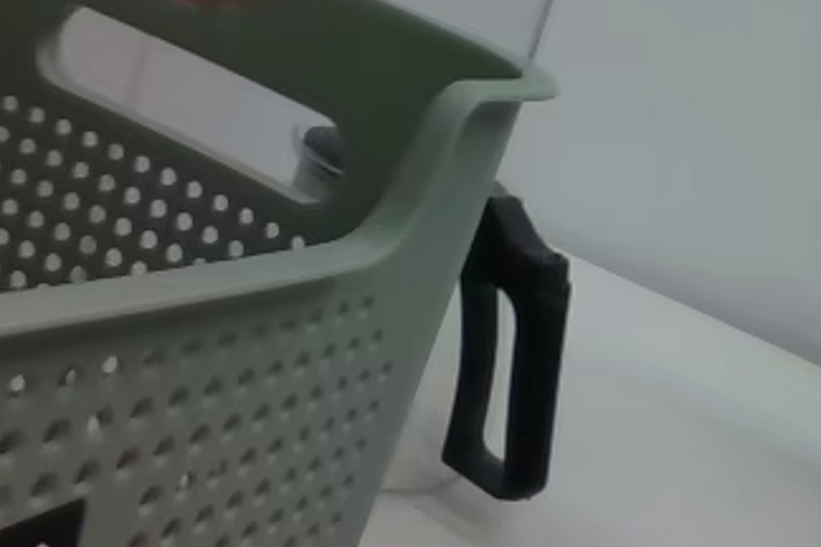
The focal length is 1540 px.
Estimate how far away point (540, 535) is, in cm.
59.7
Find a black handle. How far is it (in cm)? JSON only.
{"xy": [510, 259], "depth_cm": 55.1}
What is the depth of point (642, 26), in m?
0.97
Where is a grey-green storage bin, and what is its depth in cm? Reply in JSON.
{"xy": [127, 360], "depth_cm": 27.0}
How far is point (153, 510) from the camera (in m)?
0.30
